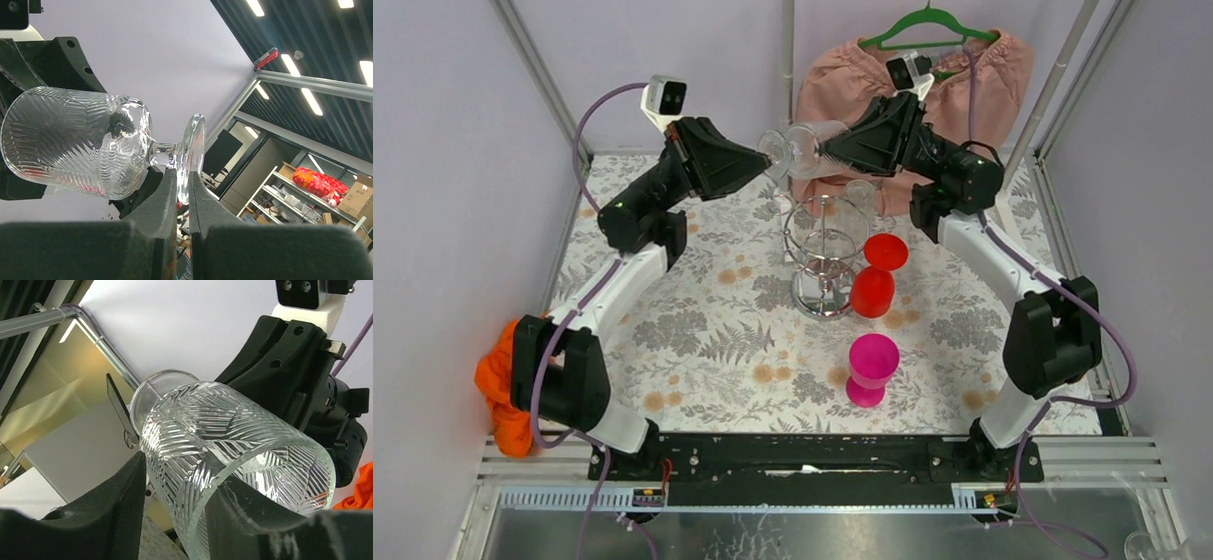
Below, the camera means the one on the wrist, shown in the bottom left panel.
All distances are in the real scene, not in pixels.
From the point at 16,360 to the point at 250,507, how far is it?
402.8cm

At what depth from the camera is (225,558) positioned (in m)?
0.084

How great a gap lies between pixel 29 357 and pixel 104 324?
9.587 feet

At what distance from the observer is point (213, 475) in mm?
109

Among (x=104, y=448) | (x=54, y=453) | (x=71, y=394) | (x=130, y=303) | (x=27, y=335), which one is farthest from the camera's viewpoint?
(x=71, y=394)

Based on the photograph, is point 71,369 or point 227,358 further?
point 71,369

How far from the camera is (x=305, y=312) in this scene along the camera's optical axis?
0.260m

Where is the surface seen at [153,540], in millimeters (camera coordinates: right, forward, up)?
(-273, 2466, -979)

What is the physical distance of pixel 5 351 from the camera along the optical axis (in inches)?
125.53

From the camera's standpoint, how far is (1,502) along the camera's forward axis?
9.489 feet

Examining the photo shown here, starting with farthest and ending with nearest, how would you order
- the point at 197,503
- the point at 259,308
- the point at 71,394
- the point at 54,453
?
1. the point at 71,394
2. the point at 54,453
3. the point at 259,308
4. the point at 197,503

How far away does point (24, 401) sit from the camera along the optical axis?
3.997 m

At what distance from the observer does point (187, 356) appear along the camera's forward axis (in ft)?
2.738

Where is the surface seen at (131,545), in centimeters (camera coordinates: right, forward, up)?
(-1.8, 9.6, -4.0)

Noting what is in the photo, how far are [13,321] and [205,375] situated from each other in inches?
20.17

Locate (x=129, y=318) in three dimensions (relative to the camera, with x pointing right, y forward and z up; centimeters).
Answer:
(-16.2, 86.0, 29.1)

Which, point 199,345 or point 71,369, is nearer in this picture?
point 199,345

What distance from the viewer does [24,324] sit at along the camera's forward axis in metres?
0.764

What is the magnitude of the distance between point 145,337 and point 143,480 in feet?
2.612

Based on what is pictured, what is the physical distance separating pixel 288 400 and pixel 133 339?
0.723m

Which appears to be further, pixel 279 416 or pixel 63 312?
pixel 63 312

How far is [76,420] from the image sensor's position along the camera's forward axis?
2.561 m

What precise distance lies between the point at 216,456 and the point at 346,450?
0.895 feet
